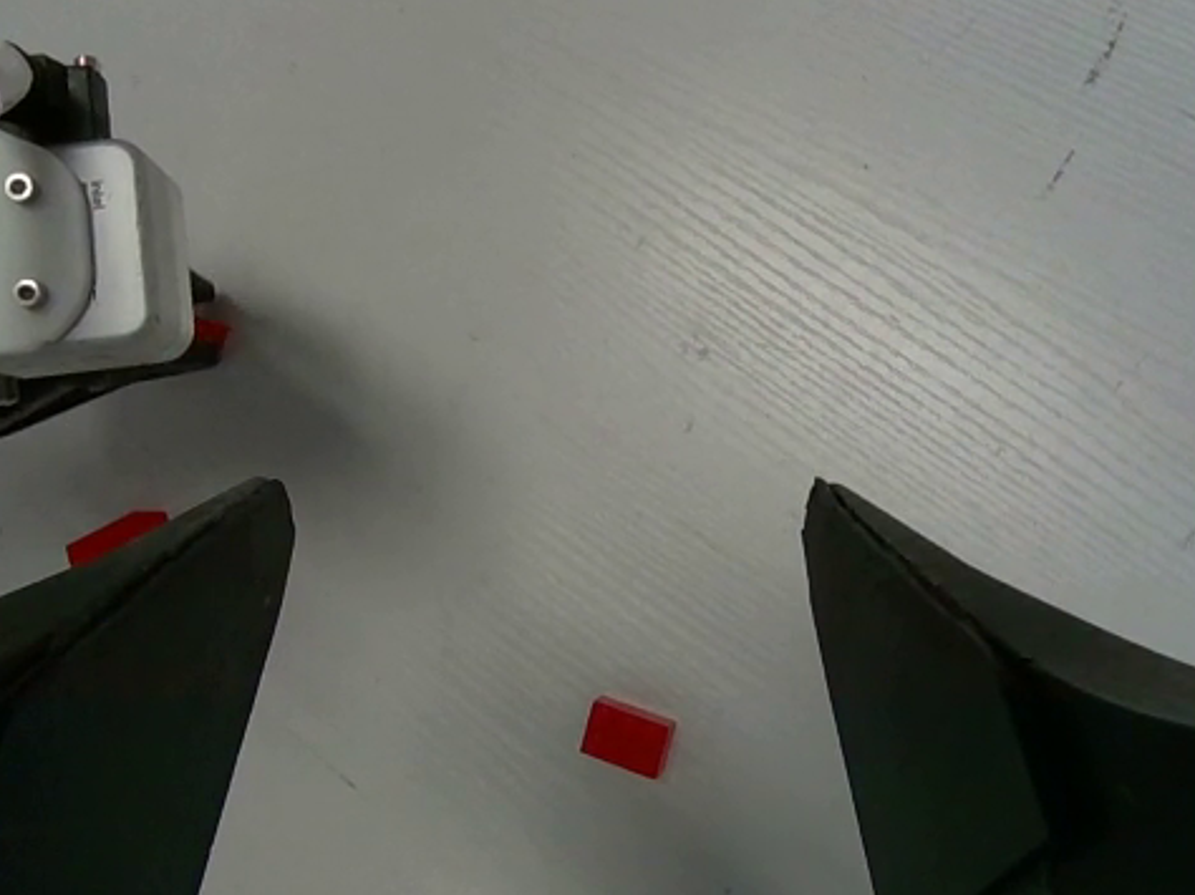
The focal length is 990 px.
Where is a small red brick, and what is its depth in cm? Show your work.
Pixel: (623, 734)
Edges: (588, 724), (667, 750)
Span in pixels = √((667 − 588)² + (750 − 724)²) = 83 px
Real span ≈ 2.5 cm
Distance from the camera = focal length × real span ÷ span in pixels = 990 × 2.5 ÷ 83 = 29.8 cm
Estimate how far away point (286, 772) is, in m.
0.33
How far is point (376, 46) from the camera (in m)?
0.35
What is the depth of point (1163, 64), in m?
0.28
